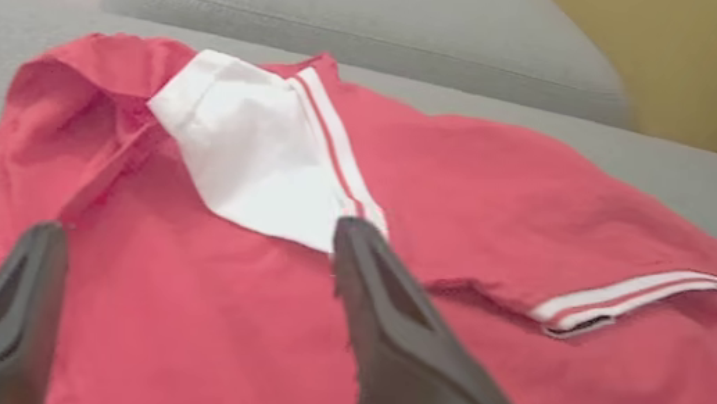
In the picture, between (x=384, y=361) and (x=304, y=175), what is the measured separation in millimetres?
245

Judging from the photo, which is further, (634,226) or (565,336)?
(634,226)

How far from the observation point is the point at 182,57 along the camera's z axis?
32.7cm

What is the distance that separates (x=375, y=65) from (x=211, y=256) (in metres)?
0.44

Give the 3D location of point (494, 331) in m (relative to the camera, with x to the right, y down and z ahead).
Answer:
(0.051, 0.050, 0.287)

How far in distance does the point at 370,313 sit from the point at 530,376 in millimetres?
199

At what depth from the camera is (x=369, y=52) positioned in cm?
66.2

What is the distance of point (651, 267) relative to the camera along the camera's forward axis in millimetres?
342

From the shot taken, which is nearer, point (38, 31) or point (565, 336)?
point (565, 336)

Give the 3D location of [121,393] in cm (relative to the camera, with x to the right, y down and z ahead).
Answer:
(-7.5, 6.2, 20.9)

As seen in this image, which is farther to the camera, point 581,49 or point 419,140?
point 581,49

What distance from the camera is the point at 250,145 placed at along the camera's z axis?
31.5cm

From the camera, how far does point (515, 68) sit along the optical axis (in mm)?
723

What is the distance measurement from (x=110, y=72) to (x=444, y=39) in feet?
1.53

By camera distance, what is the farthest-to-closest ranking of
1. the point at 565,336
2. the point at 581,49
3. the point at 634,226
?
1. the point at 581,49
2. the point at 634,226
3. the point at 565,336

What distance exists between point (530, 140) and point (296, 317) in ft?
0.58

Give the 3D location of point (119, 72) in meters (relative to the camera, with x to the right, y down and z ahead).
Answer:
(-0.106, -0.059, 0.291)

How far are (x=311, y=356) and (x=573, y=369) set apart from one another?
0.10 meters

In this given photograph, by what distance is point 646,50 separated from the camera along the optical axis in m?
0.85

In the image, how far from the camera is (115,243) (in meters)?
0.26

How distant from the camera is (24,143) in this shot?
0.873ft

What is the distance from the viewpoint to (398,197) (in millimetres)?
339

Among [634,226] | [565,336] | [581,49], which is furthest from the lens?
[581,49]
